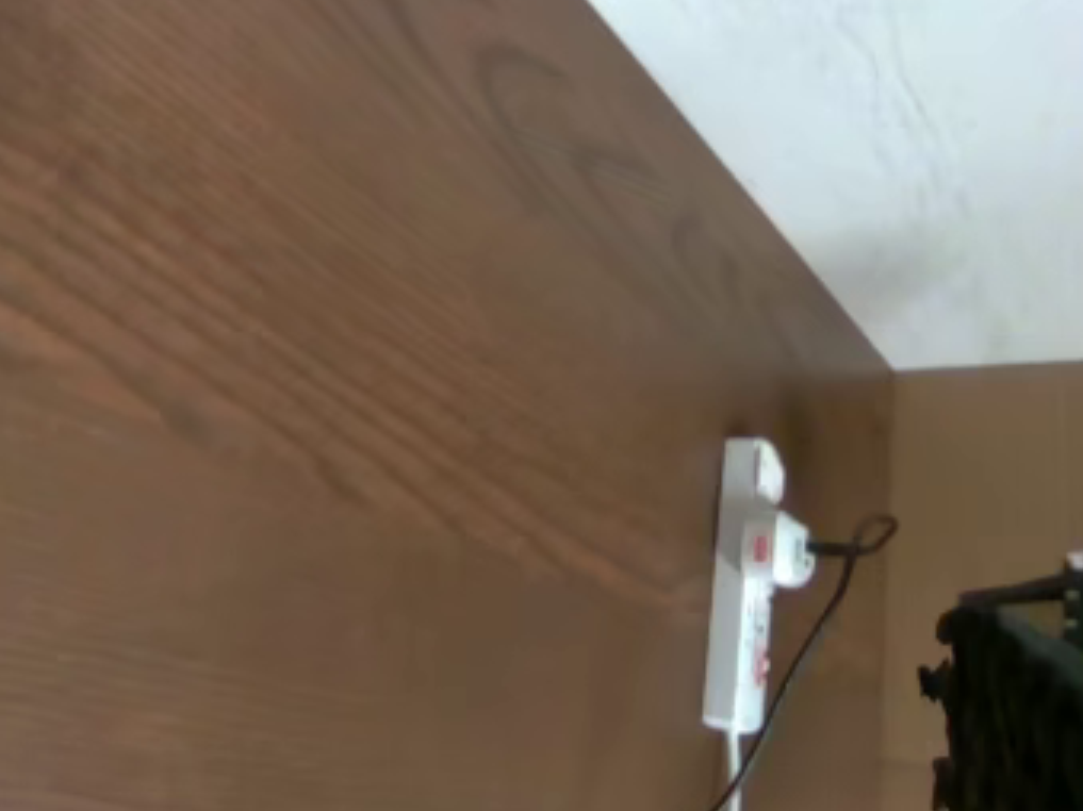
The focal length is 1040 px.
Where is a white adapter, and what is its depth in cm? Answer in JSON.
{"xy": [761, 538], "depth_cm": 72.5}
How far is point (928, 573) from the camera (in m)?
1.066
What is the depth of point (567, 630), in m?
0.589
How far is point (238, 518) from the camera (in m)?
0.405
